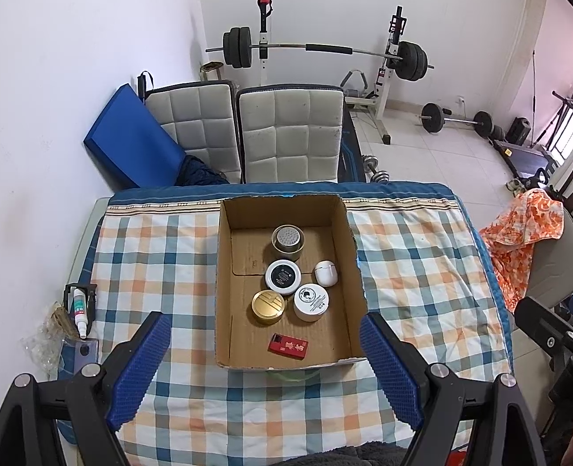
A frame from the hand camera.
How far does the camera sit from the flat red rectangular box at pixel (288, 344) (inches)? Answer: 19.3 in
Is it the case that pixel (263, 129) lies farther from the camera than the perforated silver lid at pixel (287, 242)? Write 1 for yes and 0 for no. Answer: 1
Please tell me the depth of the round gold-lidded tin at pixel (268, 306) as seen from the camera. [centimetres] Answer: 51.4 cm
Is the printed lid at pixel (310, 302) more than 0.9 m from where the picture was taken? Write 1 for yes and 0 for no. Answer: 0
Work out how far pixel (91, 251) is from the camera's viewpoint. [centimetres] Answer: 58.7 cm
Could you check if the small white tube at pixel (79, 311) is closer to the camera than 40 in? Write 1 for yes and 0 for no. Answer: 1
